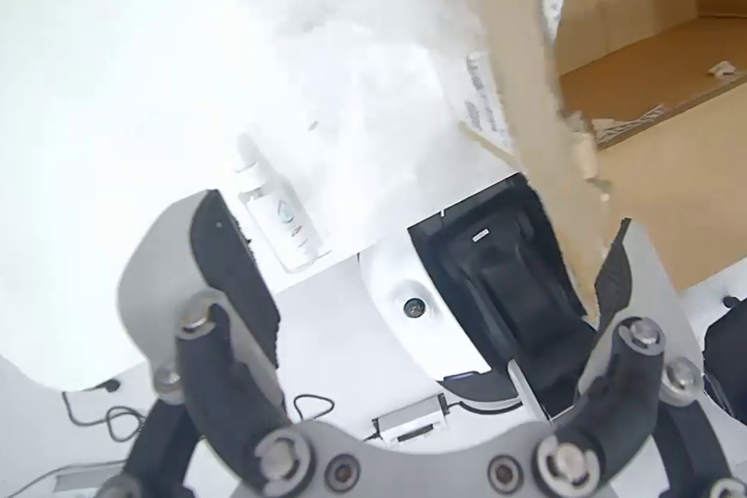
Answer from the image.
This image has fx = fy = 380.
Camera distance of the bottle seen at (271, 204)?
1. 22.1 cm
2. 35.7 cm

2

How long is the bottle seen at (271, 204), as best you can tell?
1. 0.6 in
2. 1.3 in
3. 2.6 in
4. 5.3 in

4

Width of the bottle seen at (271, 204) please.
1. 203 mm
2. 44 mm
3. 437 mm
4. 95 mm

2

